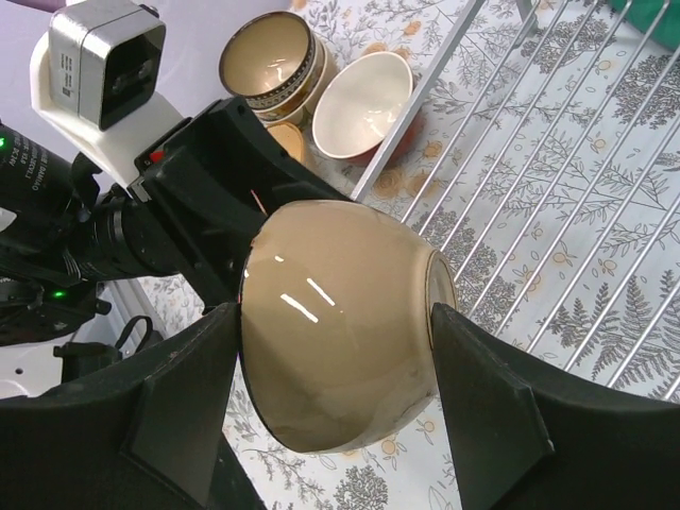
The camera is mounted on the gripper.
**Question:** closer one? the tan bowl near (340, 329) / the white bowl near (361, 100)
Tell me briefly.
**Answer:** The tan bowl is the nearer one.

